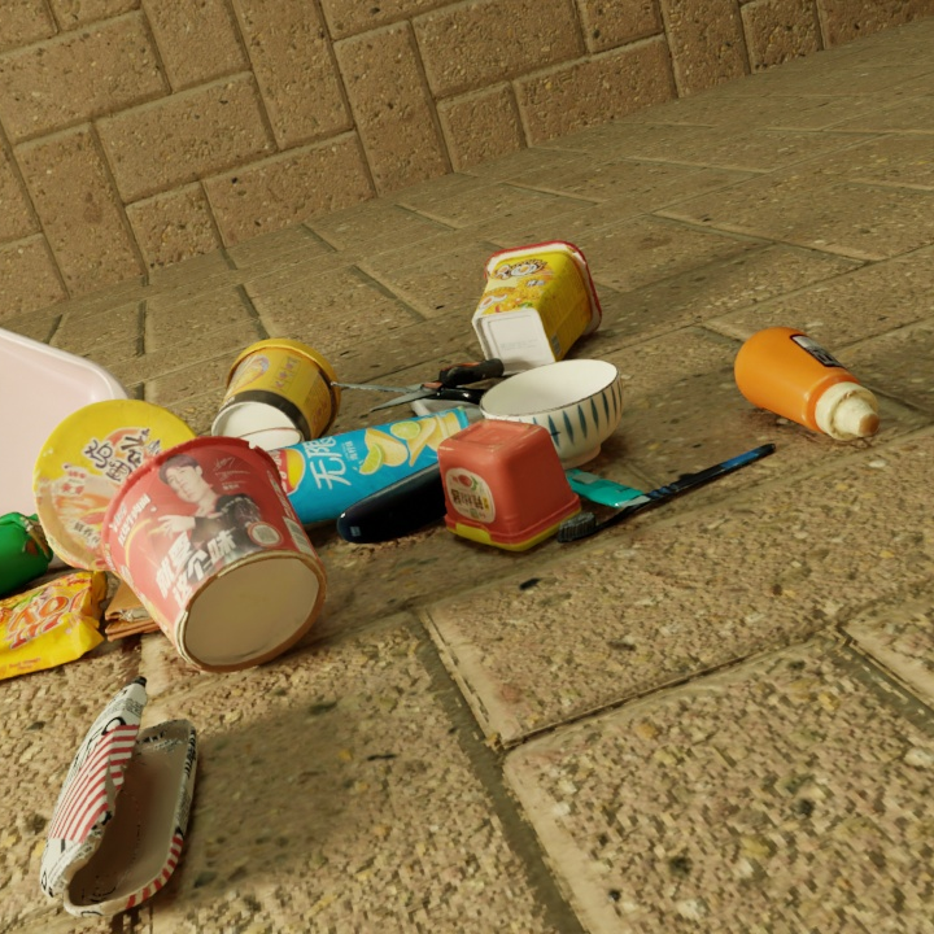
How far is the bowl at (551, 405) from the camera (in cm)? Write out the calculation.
Opposite edges: (480, 408), (621, 408)
Physical size ≈ 11.7 cm
Size in pixels = 621 - 480 = 141 px
Focal length ≈ 1190 px
Distance from the camera = focal length * physical size / size in pixels = 1190 * 11.7 / 141 = 98.7 cm
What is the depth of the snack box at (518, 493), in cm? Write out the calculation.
Opposite edges: (445, 500), (580, 500)
Physical size ≈ 10.0 cm
Size in pixels = 580 - 445 = 135 px
Distance from the camera = focal length * physical size / size in pixels = 1190 * 10.0 / 135 = 88.1 cm
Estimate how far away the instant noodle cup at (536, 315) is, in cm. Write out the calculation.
Opposite edges: (536, 244), (536, 367)
Physical size ≈ 13.1 cm
Size in pixels = 367 - 244 = 123 px
Distance from the camera = focal length * physical size / size in pixels = 1190 * 13.1 / 123 = 126.7 cm
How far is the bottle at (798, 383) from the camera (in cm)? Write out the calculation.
Opposite edges: (735, 356), (880, 418)
Physical size ≈ 11.8 cm
Size in pixels = sqrt((880 - 735)^2 + (418 - 356)^2) = 158 px
Distance from the camera = focal length * physical size / size in pixels = 1190 * 11.8 / 158 = 88.9 cm
